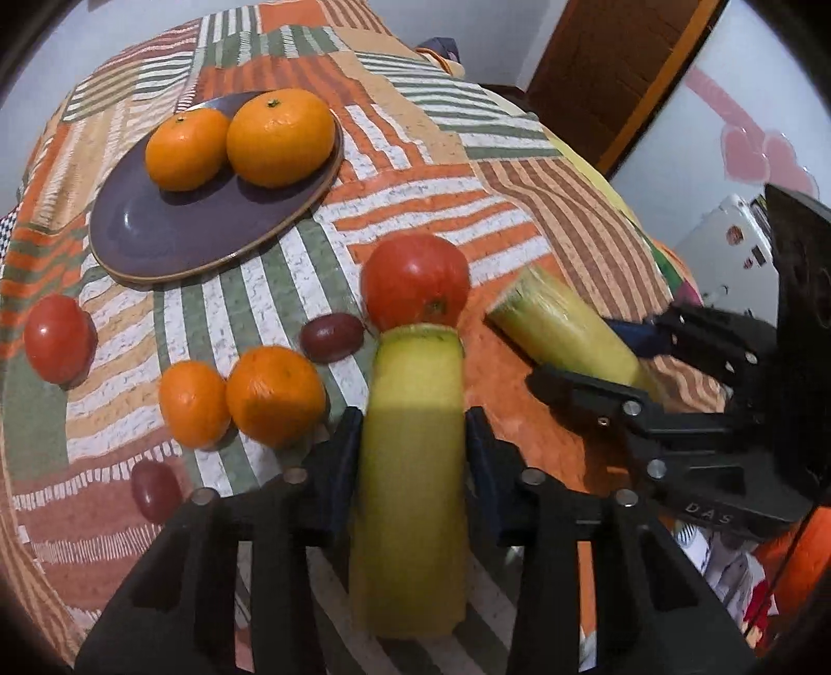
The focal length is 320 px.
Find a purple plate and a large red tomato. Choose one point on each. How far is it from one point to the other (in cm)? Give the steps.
Purple plate: at (156, 239), depth ≈ 13.8 cm
Large red tomato: at (416, 281), depth ≈ 11.1 cm
Gap across the image ≈ 16.1 cm
Depth gap = 13.8 - 11.1 = 2.7 cm
Straight-line distance = √(gap across the image² + depth gap²) = √(16.1² + 2.7²) = 16.3 cm
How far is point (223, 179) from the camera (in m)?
0.166
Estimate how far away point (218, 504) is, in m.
0.061
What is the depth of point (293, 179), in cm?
15.5
